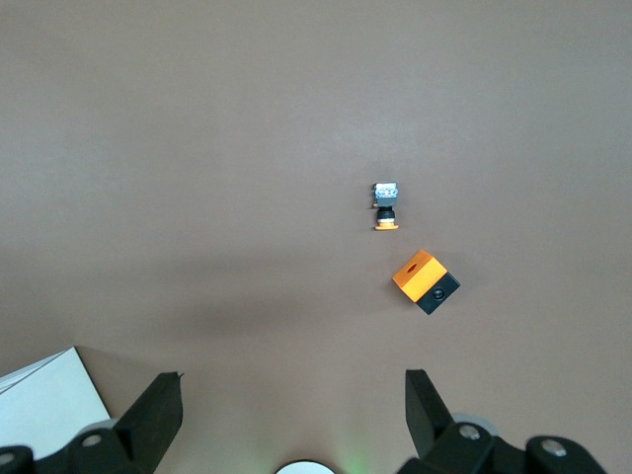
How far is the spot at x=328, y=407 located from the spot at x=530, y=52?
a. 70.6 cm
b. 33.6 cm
a
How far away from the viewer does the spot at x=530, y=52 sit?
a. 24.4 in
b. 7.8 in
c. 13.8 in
a
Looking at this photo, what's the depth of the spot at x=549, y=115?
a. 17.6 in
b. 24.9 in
b
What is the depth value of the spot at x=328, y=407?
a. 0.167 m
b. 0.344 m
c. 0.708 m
c
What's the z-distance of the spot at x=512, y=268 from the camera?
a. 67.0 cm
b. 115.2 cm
a
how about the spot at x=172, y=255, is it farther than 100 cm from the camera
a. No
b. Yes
a
